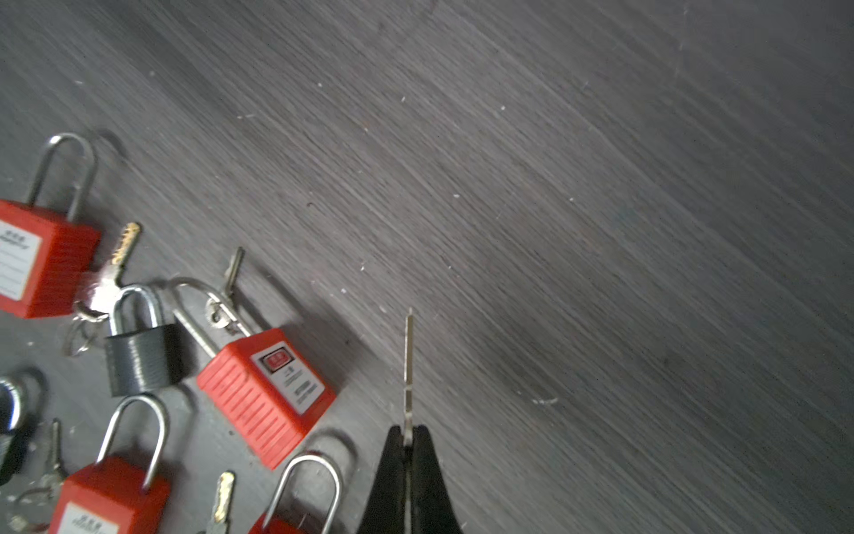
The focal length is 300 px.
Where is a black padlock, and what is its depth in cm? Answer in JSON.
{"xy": [143, 354], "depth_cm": 14.6}
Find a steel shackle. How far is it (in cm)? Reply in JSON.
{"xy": [147, 397], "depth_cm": 14.6}
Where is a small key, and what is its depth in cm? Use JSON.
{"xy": [217, 319], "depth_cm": 15.6}
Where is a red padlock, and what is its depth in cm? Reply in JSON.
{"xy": [114, 497], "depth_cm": 13.6}
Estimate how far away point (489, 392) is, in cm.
14.6
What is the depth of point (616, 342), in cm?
14.4
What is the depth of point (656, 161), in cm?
14.5
